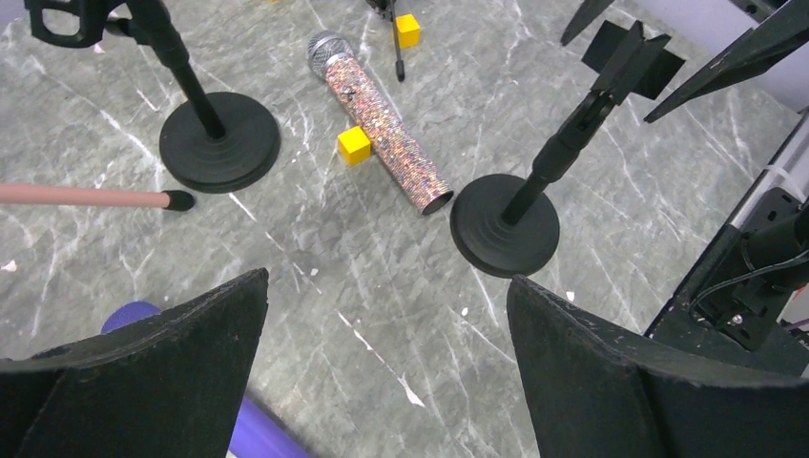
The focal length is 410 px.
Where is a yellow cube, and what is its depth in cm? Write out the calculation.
Location: (352, 140)
Edge pixels: (346, 130), (361, 160)
Apparent size = √((361 - 346)² + (160 - 130)²) = 34 px
Actual size ≈ 3.3 cm
Depth = focal length × actual size / apparent size = 410 × 3.3 / 34 = 39.8 cm
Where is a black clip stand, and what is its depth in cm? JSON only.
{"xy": [220, 135], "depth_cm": 40.3}
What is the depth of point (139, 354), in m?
0.076
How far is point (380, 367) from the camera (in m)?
0.352
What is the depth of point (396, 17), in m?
0.483
